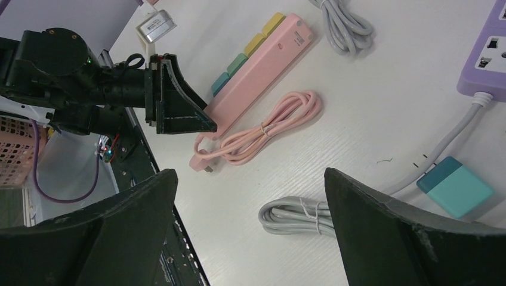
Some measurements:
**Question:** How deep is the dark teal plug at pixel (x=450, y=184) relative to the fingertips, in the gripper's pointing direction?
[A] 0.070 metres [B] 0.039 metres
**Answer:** [B]

